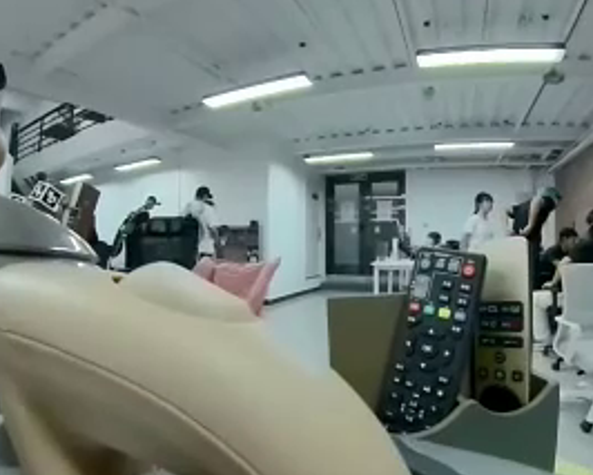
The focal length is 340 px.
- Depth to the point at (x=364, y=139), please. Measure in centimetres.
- Approximately 514.5 centimetres
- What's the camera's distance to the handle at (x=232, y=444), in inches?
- Approximately 2.4 inches
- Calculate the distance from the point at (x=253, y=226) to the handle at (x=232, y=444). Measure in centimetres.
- Approximately 514.9 centimetres
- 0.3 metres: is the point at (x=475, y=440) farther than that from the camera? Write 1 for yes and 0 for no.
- 0
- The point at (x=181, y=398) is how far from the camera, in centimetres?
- Approximately 6.4 centimetres
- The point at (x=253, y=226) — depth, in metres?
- Approximately 5.165 metres
